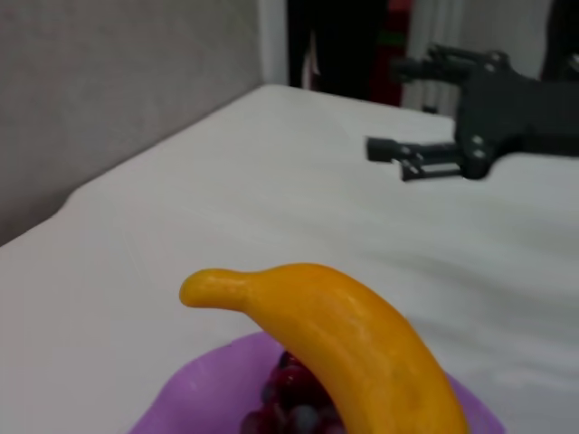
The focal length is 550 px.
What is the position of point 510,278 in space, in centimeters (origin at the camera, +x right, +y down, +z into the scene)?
(19.2, 5.0, 47.0)

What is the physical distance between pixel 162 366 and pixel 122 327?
5.8 cm

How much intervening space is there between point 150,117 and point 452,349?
0.48 m

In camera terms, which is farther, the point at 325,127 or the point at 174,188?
the point at 325,127

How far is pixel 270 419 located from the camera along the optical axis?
0.29m

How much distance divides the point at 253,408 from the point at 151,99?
48.1 centimetres

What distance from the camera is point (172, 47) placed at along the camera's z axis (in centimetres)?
71.4

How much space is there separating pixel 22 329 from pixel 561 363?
0.41 m

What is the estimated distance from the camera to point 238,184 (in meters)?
0.63

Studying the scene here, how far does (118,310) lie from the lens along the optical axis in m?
0.47

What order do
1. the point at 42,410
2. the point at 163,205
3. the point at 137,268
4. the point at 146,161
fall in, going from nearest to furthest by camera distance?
the point at 42,410, the point at 137,268, the point at 163,205, the point at 146,161

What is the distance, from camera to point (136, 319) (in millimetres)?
455

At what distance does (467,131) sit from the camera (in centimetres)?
30.9

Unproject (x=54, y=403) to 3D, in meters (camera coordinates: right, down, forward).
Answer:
(-0.161, 0.130, 0.392)

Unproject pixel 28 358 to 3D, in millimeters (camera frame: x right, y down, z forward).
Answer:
(-196, 107, 429)

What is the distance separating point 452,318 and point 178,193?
0.33 meters

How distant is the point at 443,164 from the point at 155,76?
49.3 centimetres

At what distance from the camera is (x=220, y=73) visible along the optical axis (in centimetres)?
80.6

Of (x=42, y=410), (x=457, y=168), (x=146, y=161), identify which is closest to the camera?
(x=457, y=168)

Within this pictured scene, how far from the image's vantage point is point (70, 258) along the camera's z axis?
532mm

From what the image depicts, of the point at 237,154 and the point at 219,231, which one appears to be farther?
the point at 237,154

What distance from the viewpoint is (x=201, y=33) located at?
751 millimetres
